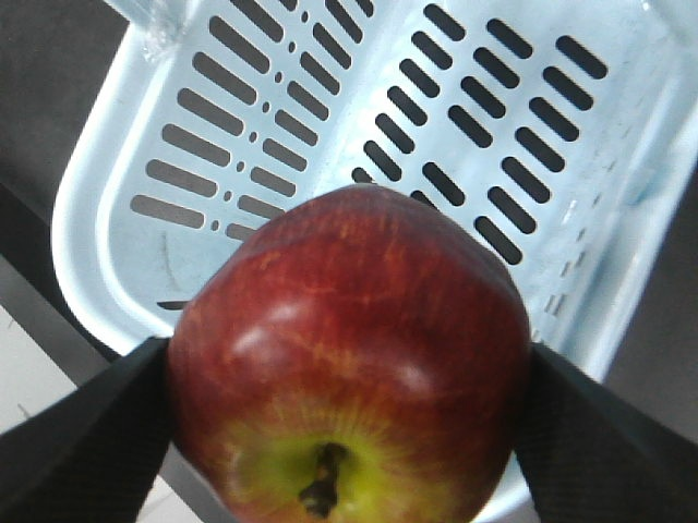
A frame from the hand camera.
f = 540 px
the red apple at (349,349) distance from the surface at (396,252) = 0.020m
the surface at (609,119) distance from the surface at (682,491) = 0.269m
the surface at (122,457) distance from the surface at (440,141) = 0.252m
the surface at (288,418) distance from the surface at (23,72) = 0.475m
